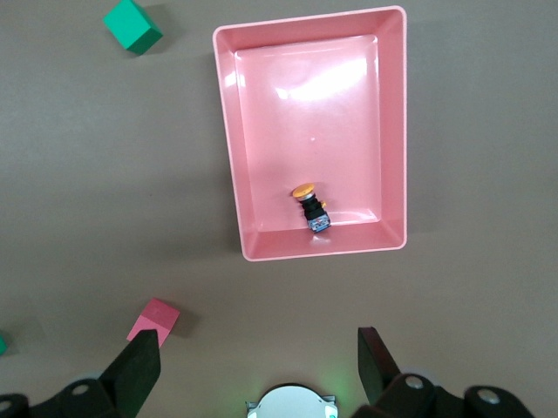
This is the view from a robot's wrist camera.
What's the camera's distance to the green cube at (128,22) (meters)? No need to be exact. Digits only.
0.46
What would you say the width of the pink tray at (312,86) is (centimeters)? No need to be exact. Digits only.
24
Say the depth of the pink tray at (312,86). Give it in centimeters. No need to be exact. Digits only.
53
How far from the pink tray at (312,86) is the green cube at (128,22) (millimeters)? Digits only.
277
